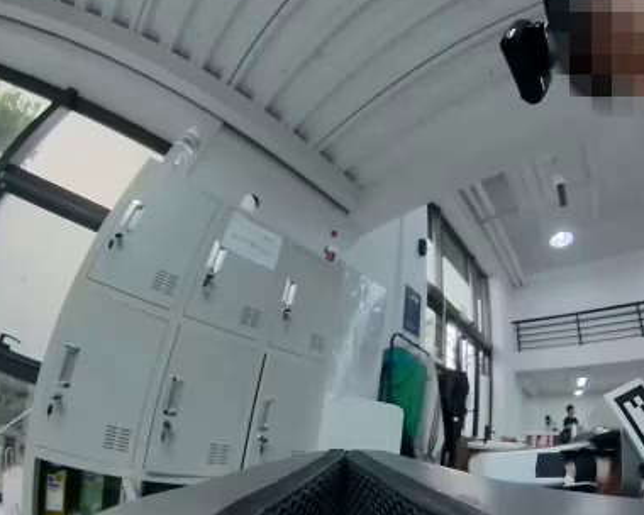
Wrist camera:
1. Q: distance between pixel (282, 95) and pixel (558, 229)?
A) 18 ft
B) 10 ft
A
2. Q: distance between pixel (304, 351) and pixel (431, 105)?
A) 5 ft
B) 3 ft
A
3. Q: distance between pixel (443, 204) and pixel (346, 122)?
A) 7 ft
B) 11 ft
B
4. Distance of pixel (443, 204) from the lens?
A) 10 ft
B) 14 ft
B
5. Give the depth of pixel (304, 351) relative to the camera.
A) 6 ft
B) 3 ft
B
6. Given 28 ft, is pixel (558, 229) nearer the camera than that?
A) Yes
B) No
A
7. Where along the depth axis is pixel (431, 105), counting from the camera?
A) 5 ft
B) 2 ft
C) 3 ft
A
8. What distance is pixel (282, 95) from the camera at? No need to be exact.
5 ft
